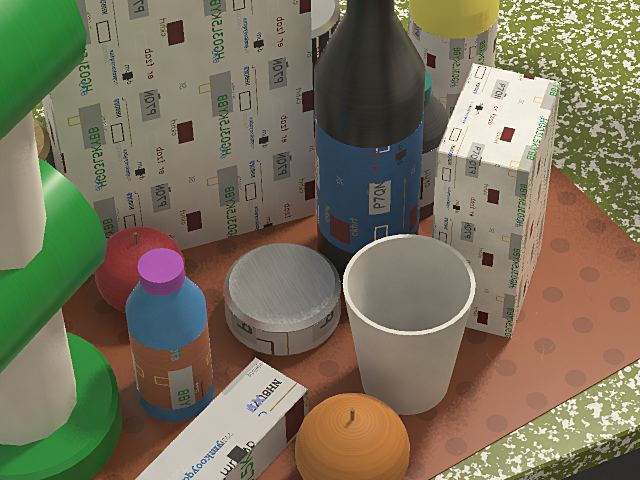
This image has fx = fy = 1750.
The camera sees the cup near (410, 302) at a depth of 48.5 inches.
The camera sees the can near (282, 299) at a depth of 49.2 inches.
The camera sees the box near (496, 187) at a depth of 45.6 inches.
